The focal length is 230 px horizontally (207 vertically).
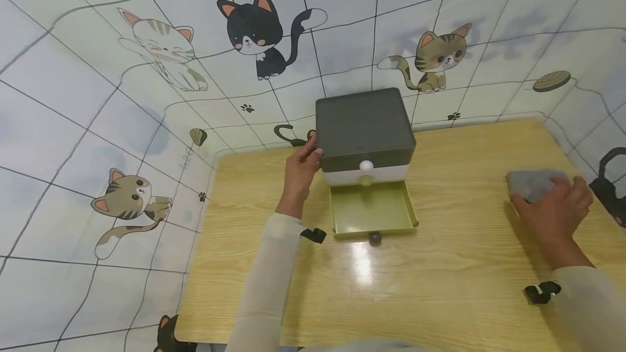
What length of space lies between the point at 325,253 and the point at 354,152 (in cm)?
29.5

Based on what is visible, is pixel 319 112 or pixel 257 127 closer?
pixel 319 112

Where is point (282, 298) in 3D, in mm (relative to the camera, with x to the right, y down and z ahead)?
(-45, 227, 389)

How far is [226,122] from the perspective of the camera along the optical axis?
66.2 centimetres

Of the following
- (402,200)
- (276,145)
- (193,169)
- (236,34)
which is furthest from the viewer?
(276,145)

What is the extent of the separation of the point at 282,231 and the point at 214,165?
0.477 meters

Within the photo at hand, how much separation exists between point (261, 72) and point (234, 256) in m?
0.517

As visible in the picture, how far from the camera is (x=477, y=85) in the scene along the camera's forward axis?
587 millimetres

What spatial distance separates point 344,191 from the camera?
0.663 meters

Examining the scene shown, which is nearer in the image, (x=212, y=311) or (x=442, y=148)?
(x=212, y=311)

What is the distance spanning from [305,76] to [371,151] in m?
0.249

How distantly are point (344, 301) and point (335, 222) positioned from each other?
0.647 ft

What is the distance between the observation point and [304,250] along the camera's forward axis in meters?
0.600

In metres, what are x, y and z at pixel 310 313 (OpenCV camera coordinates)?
(0.002, 0.338, 0.519)

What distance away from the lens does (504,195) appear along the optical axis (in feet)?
1.848

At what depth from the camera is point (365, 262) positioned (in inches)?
21.85

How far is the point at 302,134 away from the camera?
0.726 metres

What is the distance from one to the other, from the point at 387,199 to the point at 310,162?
0.278 m

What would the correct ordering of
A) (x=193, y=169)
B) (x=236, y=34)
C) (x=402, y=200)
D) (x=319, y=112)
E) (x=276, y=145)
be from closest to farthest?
(x=236, y=34), (x=319, y=112), (x=402, y=200), (x=193, y=169), (x=276, y=145)

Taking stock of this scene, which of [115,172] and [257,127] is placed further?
[257,127]

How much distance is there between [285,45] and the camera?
47.1 centimetres

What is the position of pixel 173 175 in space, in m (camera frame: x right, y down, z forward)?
(-0.344, -0.005, 0.587)

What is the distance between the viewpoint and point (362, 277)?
539mm
